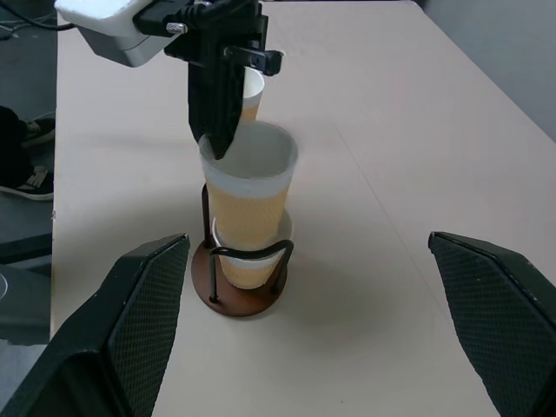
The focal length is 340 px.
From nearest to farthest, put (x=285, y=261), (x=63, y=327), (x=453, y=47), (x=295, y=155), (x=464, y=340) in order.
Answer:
(x=63, y=327)
(x=464, y=340)
(x=295, y=155)
(x=285, y=261)
(x=453, y=47)

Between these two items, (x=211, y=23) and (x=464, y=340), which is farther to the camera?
(x=211, y=23)

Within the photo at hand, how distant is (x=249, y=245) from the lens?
28.9 centimetres

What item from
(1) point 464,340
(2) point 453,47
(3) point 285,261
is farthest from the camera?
(2) point 453,47

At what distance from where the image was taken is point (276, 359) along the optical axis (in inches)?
12.87

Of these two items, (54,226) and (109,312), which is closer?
(109,312)

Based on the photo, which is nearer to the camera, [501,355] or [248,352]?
[501,355]

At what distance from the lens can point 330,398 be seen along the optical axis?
1.022 ft

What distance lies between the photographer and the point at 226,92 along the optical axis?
8.63 inches

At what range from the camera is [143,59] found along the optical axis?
194 mm

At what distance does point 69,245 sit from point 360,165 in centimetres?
37.5

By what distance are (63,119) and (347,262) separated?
421 millimetres

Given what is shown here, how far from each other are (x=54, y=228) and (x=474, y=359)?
1.360 feet

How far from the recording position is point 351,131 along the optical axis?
1.712ft

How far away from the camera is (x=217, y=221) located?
283 millimetres

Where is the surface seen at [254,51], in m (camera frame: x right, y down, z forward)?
(-0.010, -0.085, 0.186)

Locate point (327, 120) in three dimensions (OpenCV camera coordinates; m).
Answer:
(0.082, -0.136, 0.527)

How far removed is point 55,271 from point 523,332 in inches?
15.62

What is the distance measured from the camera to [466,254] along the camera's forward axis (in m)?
0.085

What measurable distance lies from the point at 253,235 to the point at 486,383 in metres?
0.210

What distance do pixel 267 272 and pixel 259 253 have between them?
0.198 ft

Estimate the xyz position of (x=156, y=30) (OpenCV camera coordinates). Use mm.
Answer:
(-60, -92, 175)

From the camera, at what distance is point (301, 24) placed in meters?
0.679
